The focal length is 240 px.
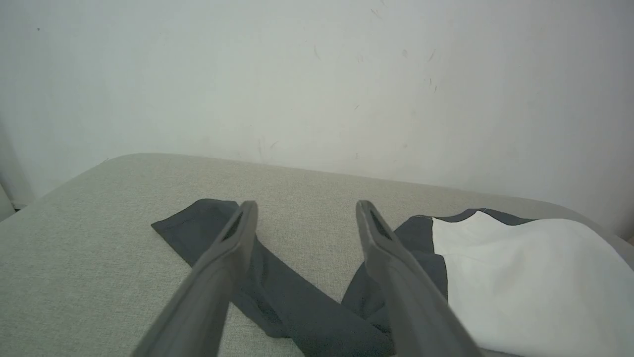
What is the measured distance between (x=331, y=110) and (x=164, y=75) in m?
0.405

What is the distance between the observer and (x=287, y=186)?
16.25 inches

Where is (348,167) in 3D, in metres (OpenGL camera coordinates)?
(0.091, 0.014, -0.681)

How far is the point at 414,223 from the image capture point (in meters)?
0.340

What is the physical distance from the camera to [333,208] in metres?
0.365

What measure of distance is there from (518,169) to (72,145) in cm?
125.6

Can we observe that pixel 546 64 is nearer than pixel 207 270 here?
No

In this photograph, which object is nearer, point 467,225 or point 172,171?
point 467,225

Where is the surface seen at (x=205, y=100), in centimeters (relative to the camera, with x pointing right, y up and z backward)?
(-26.9, 17.6, -59.3)

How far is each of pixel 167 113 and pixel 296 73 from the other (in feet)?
1.114

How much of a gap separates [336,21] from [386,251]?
1.844 ft

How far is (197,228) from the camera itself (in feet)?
0.922

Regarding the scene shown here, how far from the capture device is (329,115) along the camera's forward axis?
612mm

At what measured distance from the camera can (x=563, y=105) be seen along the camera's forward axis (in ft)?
1.959

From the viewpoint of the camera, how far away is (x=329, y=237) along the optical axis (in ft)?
0.993

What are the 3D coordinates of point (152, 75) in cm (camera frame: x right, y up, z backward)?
(-38.4, 22.9, -56.4)

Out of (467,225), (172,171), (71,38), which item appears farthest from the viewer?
(71,38)

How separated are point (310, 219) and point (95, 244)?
0.800ft

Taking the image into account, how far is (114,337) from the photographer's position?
0.184m

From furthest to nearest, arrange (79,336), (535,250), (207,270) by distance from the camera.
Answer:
(535,250), (79,336), (207,270)

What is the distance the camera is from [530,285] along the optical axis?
24.3 centimetres

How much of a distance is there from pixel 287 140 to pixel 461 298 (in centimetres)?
50.8
